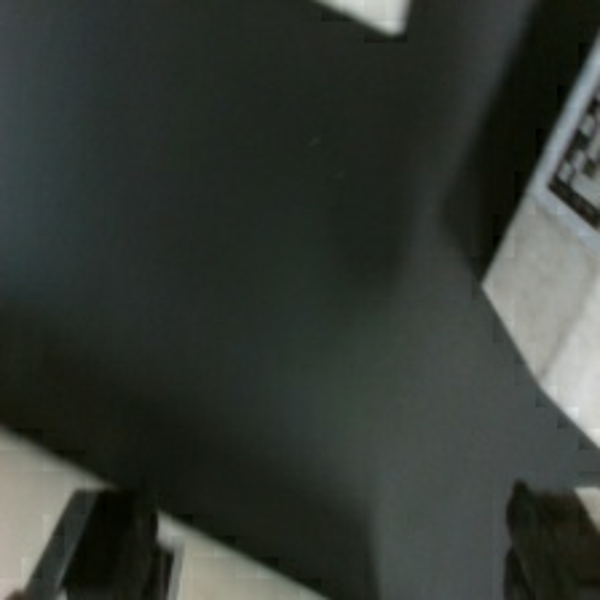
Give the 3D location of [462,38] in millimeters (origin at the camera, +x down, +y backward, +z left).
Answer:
(-35, -104, -39)

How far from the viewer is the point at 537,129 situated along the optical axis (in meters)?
0.111

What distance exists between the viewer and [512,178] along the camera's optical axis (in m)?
0.113

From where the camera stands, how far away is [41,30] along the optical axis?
9.7 centimetres

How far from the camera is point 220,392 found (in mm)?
120

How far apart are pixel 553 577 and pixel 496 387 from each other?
6.1 centimetres

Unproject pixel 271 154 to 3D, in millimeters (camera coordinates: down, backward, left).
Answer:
(-20, -106, 8)

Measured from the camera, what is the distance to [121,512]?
0.248 ft

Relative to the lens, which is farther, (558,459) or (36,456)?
(558,459)

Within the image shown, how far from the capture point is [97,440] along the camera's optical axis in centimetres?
12.1

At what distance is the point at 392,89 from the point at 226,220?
1.80 inches

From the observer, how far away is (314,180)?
109 mm

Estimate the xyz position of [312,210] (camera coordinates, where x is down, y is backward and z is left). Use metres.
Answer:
(-0.013, -0.110, -0.002)

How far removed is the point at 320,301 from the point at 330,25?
4.0 centimetres

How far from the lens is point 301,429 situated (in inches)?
4.92

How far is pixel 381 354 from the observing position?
12.2 centimetres

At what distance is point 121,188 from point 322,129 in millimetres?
51

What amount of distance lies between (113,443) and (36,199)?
4.2 cm

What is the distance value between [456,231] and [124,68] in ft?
0.286
